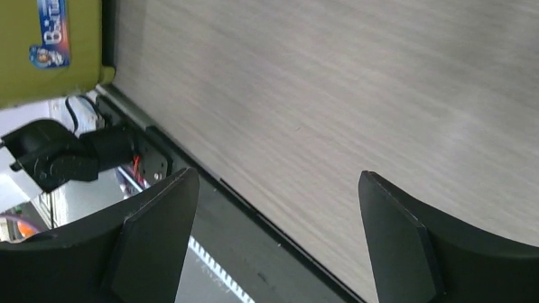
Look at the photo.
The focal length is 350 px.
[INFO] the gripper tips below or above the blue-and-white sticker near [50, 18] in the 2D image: Below.
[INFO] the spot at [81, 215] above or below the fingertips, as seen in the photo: Below.
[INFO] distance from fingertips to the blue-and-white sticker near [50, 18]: 0.401 metres.
